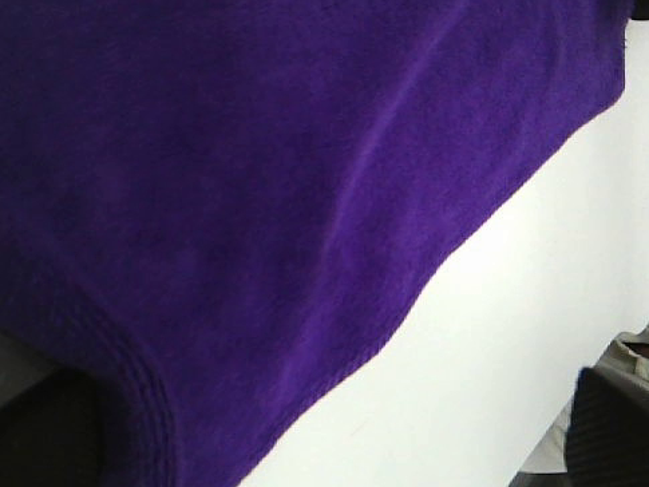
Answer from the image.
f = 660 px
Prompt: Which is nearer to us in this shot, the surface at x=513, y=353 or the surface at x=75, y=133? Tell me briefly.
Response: the surface at x=75, y=133

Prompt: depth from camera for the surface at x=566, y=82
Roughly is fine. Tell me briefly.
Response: The depth is 26 cm.

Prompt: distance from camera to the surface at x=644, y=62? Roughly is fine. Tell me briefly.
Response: Roughly 34 cm from the viewpoint.

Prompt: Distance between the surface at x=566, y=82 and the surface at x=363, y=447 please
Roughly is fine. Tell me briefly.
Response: Roughly 16 cm in a straight line.

